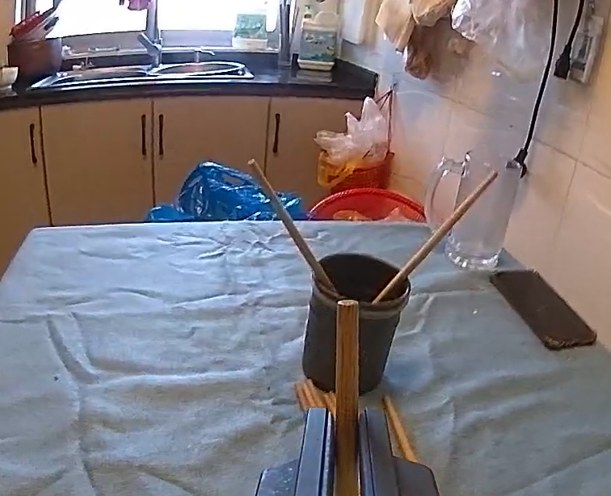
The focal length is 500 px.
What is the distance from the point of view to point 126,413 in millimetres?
373

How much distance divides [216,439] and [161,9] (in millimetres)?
1965

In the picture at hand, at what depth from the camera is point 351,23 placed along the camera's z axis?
1.683 m

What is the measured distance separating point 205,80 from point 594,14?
1160 mm

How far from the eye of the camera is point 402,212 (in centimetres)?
114.7

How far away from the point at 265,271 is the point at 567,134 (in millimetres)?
553

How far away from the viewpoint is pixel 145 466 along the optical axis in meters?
0.327

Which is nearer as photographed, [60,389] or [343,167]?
[60,389]

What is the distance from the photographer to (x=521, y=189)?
2.866 feet

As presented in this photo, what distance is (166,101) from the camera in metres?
1.460

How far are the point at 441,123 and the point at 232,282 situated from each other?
0.800m

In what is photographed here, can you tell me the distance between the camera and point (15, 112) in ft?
4.397

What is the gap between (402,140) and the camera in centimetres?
139.9

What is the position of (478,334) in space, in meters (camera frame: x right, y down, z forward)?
(0.191, 0.095, 0.522)

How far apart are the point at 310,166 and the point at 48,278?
1.206 metres

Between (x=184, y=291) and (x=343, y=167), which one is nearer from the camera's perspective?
(x=184, y=291)

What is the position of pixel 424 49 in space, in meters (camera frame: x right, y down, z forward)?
(0.287, -0.500, 1.148)

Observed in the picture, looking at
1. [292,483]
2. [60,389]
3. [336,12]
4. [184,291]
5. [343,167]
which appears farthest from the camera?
[336,12]

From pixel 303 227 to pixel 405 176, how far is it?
0.730 metres

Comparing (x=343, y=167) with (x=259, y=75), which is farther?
(x=259, y=75)

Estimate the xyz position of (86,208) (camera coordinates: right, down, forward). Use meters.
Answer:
(-0.728, -0.143, 1.536)

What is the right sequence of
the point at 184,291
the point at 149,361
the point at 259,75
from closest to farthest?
the point at 149,361 → the point at 184,291 → the point at 259,75

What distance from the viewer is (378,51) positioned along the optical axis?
1.530 m
